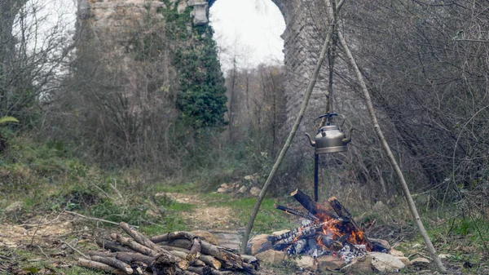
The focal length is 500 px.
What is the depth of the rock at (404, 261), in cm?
548.4
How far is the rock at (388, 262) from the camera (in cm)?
530.5
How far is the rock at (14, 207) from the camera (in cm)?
720.3
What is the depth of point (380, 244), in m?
6.02
